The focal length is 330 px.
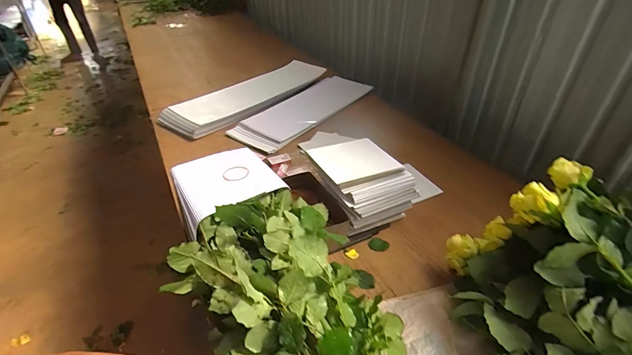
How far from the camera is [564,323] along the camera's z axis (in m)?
0.460

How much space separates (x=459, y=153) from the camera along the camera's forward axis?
1.229 meters

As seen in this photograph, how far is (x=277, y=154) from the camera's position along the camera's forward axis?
1097 millimetres

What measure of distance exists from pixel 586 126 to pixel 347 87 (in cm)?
87.2

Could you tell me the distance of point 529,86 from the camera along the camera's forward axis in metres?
1.026

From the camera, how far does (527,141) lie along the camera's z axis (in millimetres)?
1069

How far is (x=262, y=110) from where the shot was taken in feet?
4.230

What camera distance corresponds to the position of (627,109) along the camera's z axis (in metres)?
0.849

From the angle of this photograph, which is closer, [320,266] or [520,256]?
[320,266]

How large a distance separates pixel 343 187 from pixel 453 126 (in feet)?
2.645

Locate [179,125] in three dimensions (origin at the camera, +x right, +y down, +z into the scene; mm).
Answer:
(-493, -187, 1186)

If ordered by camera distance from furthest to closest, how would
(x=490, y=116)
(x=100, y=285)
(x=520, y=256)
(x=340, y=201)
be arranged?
(x=100, y=285) > (x=490, y=116) > (x=340, y=201) > (x=520, y=256)

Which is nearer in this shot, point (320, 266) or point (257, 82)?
point (320, 266)

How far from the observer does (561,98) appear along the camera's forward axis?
96.2 centimetres

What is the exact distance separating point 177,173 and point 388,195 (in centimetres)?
47.4

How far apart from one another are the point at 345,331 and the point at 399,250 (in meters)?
0.421

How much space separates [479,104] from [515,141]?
185 mm

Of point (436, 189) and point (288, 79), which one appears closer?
point (436, 189)

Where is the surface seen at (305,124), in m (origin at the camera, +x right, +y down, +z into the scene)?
(-0.039, -0.197, 1.231)

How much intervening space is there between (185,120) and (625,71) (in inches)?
51.40

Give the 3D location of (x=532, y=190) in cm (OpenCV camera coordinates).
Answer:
(33.7, 2.1, 51.0)

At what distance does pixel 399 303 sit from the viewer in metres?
0.657

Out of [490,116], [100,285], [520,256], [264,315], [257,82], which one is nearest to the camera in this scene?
[264,315]
